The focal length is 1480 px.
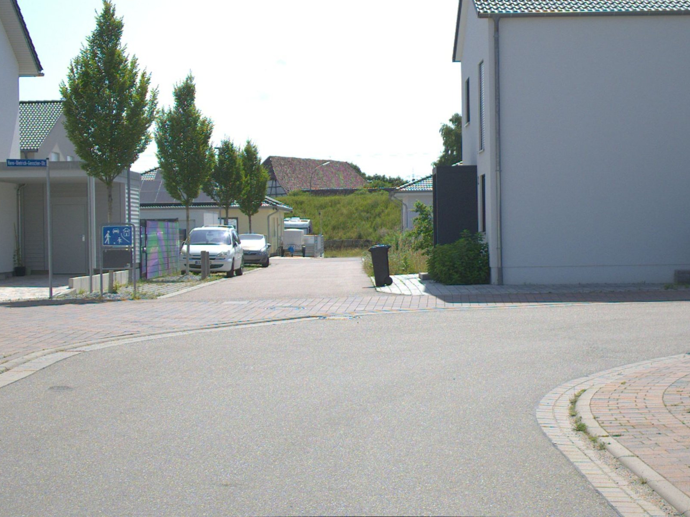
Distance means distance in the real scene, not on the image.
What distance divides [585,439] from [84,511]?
14.7 feet

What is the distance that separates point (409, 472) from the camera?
9437mm

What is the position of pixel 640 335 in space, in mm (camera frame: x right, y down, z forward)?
(4271, 1113, 21302)

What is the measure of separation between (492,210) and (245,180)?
1097 inches

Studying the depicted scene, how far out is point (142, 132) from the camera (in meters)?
32.3

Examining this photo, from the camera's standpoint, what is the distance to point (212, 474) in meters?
9.26

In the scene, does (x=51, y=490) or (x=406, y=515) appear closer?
(x=406, y=515)

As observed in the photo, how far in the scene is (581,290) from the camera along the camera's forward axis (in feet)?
100

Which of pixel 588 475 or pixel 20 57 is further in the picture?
pixel 20 57

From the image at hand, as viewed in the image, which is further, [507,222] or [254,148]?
[254,148]

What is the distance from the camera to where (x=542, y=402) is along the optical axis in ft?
44.4

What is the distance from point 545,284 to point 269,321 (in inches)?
414

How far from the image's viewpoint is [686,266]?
32.8 m

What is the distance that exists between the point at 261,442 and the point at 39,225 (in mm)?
32554

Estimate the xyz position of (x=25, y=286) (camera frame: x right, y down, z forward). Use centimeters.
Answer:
(-731, 64, 3394)

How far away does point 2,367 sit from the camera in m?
15.7

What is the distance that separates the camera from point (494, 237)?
111 feet

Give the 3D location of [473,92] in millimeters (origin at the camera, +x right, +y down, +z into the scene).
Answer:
(3573, -4591, 40972)

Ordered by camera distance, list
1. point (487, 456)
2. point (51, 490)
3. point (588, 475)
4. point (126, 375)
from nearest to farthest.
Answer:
point (51, 490), point (588, 475), point (487, 456), point (126, 375)

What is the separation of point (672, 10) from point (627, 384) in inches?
755

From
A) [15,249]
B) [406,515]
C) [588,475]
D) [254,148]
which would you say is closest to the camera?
[406,515]

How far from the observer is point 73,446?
10.4 m

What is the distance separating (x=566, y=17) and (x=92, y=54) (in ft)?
34.3
